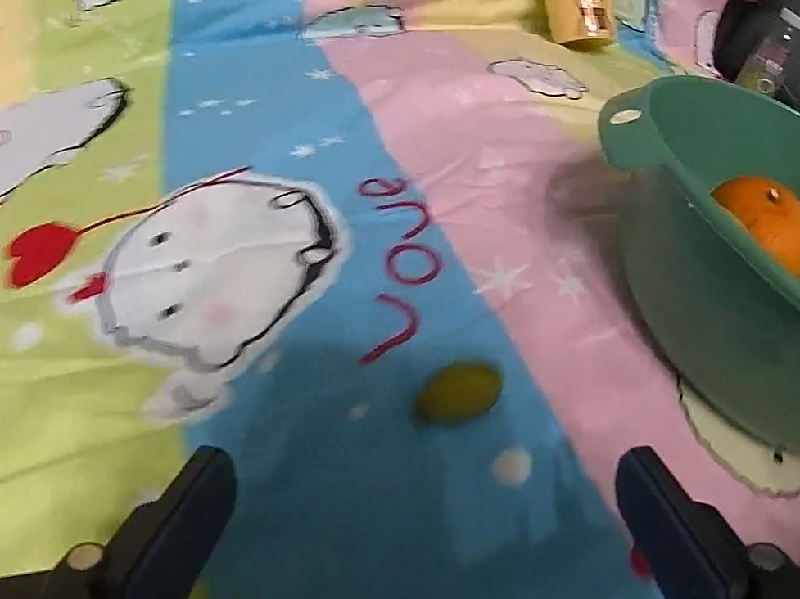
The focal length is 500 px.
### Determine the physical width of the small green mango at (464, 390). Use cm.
approx. 2.6 centimeters

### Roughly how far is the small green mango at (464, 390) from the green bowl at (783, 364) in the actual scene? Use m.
approx. 0.103 meters

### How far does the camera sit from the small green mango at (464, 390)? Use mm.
approx. 150 millimeters

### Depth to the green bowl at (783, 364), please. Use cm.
approx. 13.0 centimeters

